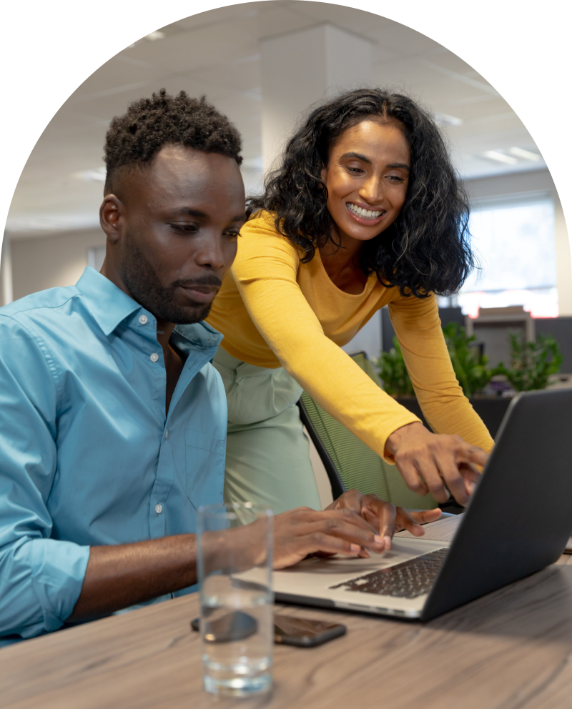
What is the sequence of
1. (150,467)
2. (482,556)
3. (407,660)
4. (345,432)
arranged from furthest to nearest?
(345,432) > (150,467) > (482,556) > (407,660)

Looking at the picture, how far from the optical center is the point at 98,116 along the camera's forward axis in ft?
21.2

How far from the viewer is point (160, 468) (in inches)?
40.2

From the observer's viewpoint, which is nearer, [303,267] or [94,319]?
[94,319]

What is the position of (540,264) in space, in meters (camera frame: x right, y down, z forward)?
(3.18, -1.12, 9.34)

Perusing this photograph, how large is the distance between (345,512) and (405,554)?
0.35 feet

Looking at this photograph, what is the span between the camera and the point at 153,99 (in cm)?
112

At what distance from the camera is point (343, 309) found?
155 cm

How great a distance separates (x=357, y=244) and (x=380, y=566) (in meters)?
0.83

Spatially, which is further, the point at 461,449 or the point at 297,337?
the point at 297,337

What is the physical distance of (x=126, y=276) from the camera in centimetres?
108

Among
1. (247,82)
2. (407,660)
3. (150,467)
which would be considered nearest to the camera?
(407,660)

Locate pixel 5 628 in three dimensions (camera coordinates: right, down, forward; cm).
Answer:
(-31, 30, 82)

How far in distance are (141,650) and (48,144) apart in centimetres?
737

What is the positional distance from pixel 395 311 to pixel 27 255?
12718 mm

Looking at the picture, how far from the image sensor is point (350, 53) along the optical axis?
4.72 metres

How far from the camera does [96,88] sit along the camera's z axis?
18.9 feet

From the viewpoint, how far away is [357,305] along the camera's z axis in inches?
62.1

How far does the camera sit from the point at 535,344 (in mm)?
3531

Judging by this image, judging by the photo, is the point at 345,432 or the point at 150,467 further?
the point at 345,432

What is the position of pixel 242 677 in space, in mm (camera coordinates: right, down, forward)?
(-32, 238, 550)

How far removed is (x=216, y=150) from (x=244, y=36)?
4.07m

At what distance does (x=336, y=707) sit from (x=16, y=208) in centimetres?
1081
